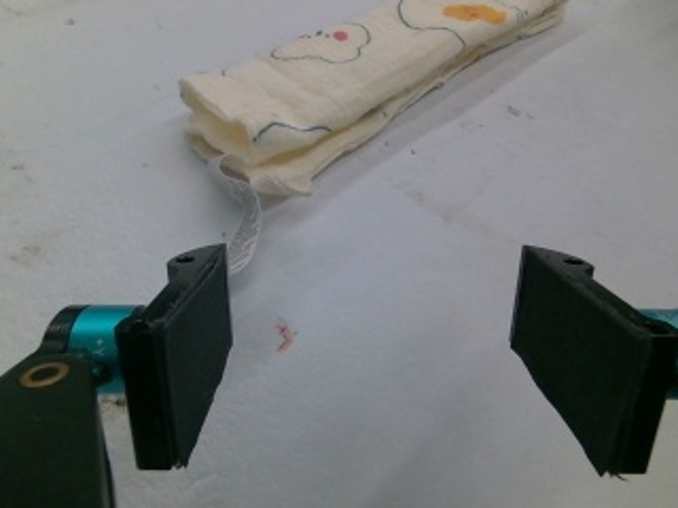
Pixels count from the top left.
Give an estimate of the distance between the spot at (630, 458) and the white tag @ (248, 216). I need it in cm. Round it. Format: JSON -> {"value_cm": 15}
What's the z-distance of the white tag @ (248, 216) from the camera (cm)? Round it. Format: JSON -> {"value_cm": 19}
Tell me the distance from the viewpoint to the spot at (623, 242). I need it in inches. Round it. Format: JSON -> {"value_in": 8}
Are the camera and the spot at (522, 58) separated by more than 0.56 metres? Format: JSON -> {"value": false}
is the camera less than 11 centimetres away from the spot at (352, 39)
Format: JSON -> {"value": false}
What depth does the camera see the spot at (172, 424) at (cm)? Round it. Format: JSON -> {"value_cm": 7}
